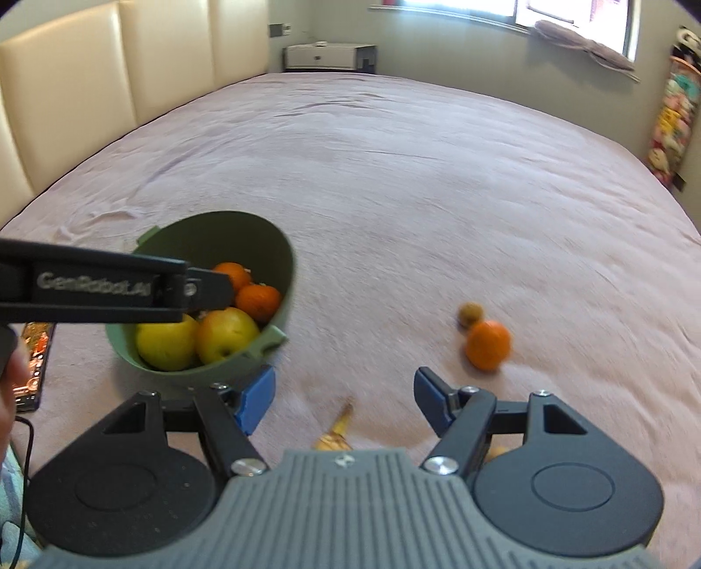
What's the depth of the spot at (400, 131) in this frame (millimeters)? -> 728mm
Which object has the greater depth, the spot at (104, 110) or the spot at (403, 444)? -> the spot at (104, 110)
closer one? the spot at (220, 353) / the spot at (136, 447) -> the spot at (136, 447)
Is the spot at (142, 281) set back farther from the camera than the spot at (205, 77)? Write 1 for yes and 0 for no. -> 0
